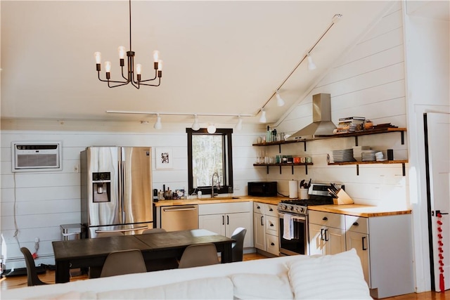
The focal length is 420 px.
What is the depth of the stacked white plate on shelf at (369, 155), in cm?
473.8
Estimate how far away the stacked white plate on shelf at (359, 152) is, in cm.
495.7
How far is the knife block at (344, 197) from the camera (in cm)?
525.8
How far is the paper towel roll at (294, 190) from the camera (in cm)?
635.5
